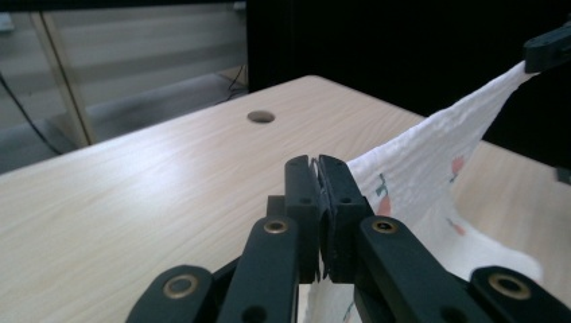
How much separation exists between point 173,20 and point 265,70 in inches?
19.93

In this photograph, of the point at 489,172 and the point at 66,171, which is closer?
the point at 66,171

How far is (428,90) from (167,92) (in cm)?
166.2

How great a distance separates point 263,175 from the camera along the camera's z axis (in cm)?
38.9

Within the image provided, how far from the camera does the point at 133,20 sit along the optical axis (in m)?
1.267

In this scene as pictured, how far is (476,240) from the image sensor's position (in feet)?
1.068

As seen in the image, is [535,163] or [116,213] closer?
[116,213]

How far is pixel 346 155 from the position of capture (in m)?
0.444

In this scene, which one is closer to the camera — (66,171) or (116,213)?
(116,213)

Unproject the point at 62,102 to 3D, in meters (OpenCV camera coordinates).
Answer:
(-0.930, -0.246, 1.208)

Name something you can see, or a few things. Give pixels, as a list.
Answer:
- cloth (432,154)

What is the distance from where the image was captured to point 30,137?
55.47 inches

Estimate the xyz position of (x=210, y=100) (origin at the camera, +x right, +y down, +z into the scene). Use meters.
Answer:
(-0.502, -0.412, 1.956)

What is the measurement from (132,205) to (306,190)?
0.305 meters

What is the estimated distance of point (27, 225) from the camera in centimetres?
29.4

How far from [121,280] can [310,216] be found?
9.95 inches

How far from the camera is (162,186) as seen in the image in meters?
0.355

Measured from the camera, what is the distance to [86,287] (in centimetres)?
24.9
